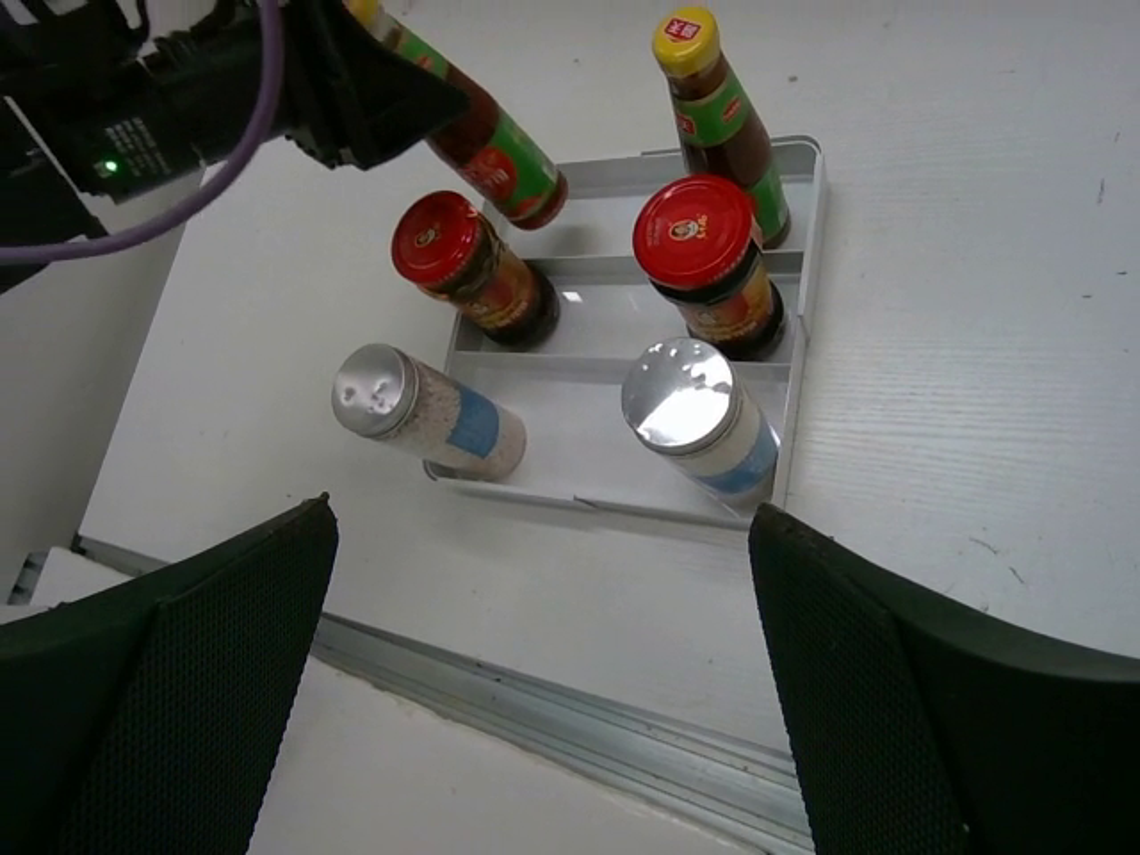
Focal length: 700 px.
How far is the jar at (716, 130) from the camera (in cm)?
39.3
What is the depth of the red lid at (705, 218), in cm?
36.7
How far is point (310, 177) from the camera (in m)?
0.758
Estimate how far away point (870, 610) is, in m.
0.089
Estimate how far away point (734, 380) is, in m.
0.330
